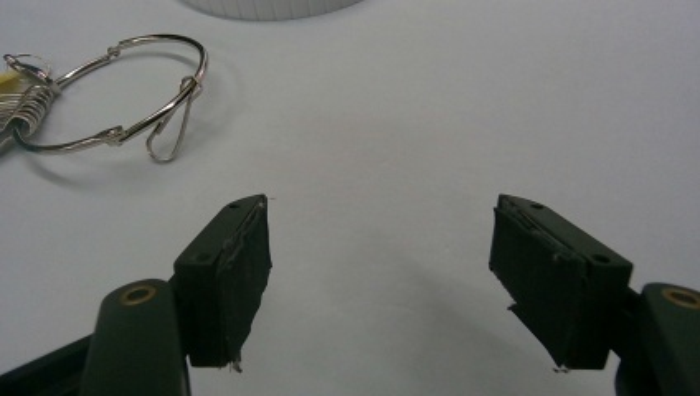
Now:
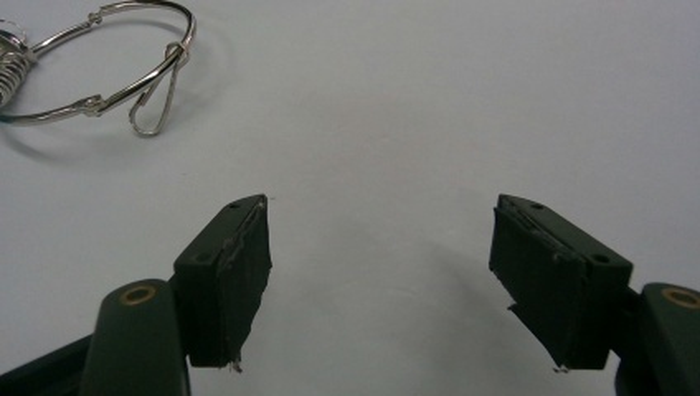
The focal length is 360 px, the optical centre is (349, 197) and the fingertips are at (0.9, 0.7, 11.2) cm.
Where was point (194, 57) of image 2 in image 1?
[207, 88]
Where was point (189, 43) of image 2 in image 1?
[202, 76]
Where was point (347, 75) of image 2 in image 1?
[349, 100]
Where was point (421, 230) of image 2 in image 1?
[420, 239]
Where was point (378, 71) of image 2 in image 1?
[379, 96]
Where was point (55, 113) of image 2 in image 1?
[80, 143]
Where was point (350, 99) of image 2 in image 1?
[352, 123]
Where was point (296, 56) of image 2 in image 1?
[300, 85]
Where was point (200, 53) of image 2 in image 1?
[211, 83]
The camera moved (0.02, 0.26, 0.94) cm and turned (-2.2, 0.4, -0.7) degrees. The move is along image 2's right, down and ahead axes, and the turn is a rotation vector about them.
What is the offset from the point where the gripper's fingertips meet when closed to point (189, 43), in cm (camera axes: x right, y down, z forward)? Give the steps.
Same point in image 1: (202, 76)
Lens distortion: small
Without the rotation = (202, 76) rotated by (2.2, -0.4, 0.7) degrees = (199, 58)
Disparity in y = 58 - 43 = 15 px
Pixels from centre = 58 - 197 = -139 px
Depth = (focal length · move down - pixels from centre · move ahead) / disparity = (360 · 0.26 - (-139) · 0.94) / 15 = (93.6 - (-130.66)) / 15 = 224.26 / 15 = 15.0 cm
Right of the camera = (x - centre x) · depth / focal length = (189 - 349) · 15.0 / 360 = -6.7 cm
Down from the camera = (y - centre y) · depth / focal length = (43 - 197) · 15.0 / 360 = -6.4 cm
Offset = (right, down, depth) - fingertips = (-6.7, -6.4, 15.0) - (0.9, 0.7, 11.2) = (-7.6, -7.1, 3.8) cm
Between the fingers? no
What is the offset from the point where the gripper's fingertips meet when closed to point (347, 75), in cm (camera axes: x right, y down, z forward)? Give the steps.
Same point in image 1: (349, 100)
Lens distortion: small, but the parallax is too slight for a reliable depth
Depth by eye ≈ 16.3 cm
Right of the camera = (x - centre x) · depth / focal length = (347 - 349) · 16.3 / 360 = -0.1 cm
Down from the camera = (y - centre y) · depth / focal length = (75 - 197) · 16.3 / 360 = -5.5 cm
Offset = (right, down, depth) - fingertips = (-0.1, -5.5, 16.3) - (0.9, 0.7, 11.2) = (-1.0, -6.2, 5.1) cm
Between the fingers? no
